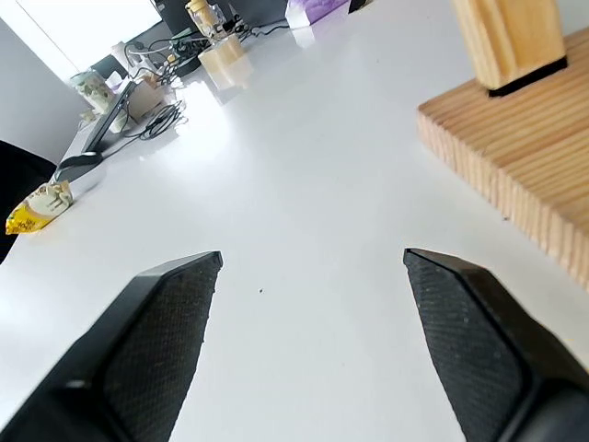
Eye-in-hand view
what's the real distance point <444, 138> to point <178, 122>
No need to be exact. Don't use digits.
Fifty centimetres
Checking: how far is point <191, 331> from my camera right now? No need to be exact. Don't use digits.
Eight centimetres
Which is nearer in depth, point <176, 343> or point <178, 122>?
Point <176, 343>
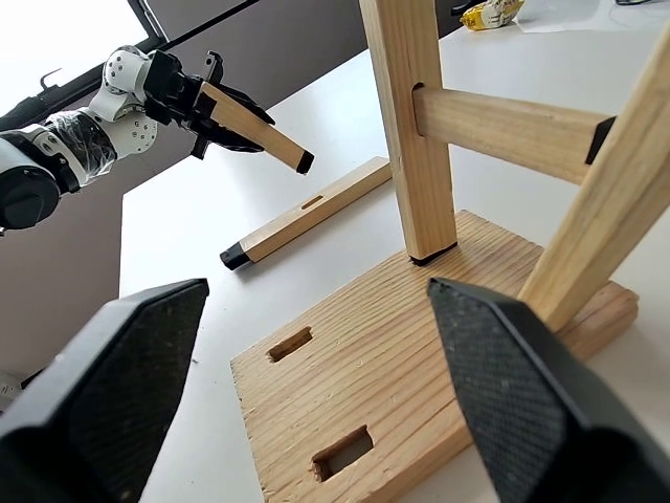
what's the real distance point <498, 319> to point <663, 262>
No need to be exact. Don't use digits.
Twenty-three centimetres
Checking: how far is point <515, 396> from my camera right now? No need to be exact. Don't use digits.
Six centimetres
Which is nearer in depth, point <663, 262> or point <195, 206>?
Point <663, 262>
